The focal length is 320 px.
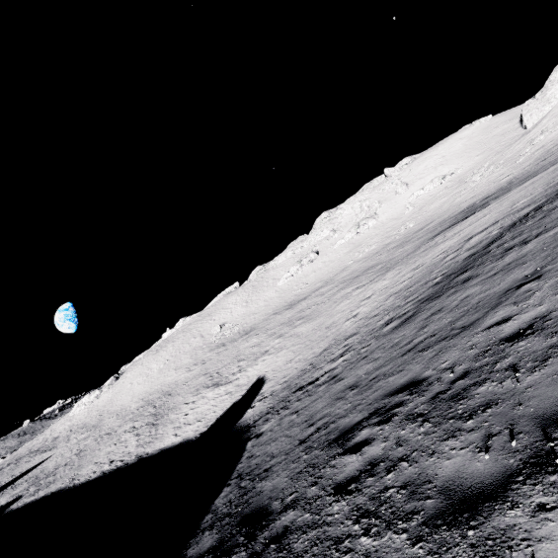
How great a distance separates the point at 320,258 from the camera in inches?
2960

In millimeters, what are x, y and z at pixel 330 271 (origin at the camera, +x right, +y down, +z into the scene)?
(10489, -1467, 65524)

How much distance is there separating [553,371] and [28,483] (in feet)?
207

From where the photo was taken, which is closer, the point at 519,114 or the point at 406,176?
the point at 519,114

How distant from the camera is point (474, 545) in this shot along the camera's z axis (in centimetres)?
267

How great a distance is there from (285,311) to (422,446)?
51809mm

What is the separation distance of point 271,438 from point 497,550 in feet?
36.4

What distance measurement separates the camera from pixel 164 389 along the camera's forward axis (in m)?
53.5

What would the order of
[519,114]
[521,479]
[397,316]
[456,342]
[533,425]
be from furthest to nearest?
[519,114] > [397,316] > [456,342] > [533,425] > [521,479]

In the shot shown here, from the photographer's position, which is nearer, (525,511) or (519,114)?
(525,511)

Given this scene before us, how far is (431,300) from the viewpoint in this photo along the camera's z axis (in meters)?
14.1

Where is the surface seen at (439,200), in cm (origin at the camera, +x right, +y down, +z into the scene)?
(2872, -1381, 5786)

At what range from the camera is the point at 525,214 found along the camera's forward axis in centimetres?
1643

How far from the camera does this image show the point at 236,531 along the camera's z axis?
6.07 metres

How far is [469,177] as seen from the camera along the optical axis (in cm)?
5580

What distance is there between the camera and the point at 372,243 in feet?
207

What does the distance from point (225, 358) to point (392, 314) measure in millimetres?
35221

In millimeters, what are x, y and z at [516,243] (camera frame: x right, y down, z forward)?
(9278, -1360, 12712)

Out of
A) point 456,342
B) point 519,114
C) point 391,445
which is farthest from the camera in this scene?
point 519,114

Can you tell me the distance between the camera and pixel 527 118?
54812mm

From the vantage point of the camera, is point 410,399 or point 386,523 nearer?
point 386,523

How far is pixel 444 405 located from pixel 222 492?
812cm

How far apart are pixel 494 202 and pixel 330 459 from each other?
3129 centimetres
